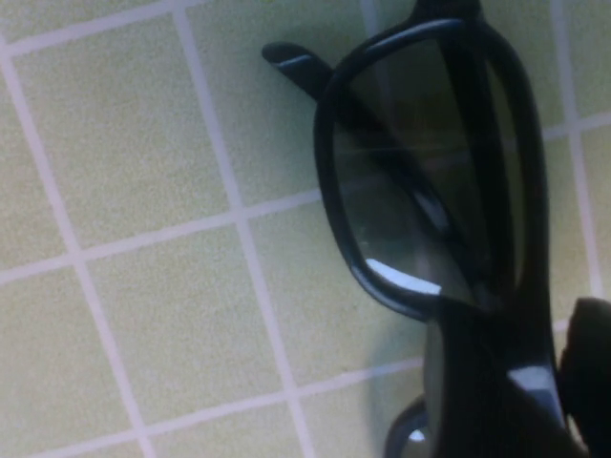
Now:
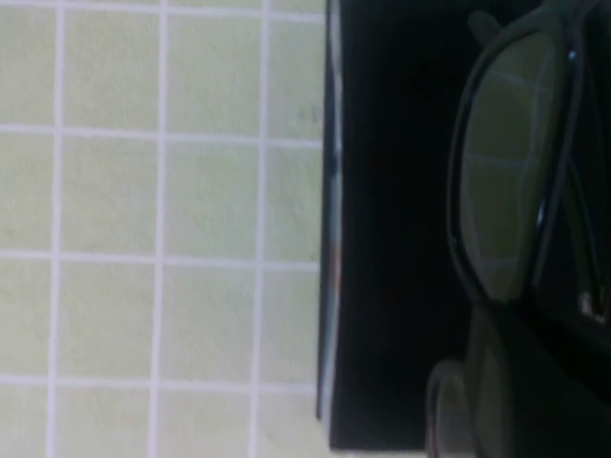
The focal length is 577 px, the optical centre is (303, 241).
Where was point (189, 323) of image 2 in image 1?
out of view
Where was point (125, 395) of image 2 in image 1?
out of view
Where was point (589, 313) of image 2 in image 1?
moved
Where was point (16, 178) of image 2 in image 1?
out of view
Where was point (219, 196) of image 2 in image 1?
out of view
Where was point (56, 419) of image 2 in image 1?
out of view
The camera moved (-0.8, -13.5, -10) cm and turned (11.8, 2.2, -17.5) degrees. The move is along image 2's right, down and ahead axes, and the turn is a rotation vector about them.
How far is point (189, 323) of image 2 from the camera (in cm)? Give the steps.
In image 1: out of view, so can't triangulate
Depth by eye ≈ 22.5 cm
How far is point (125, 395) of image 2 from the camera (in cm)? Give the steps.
In image 1: out of view, so can't triangulate
Depth by eye ≈ 22.6 cm
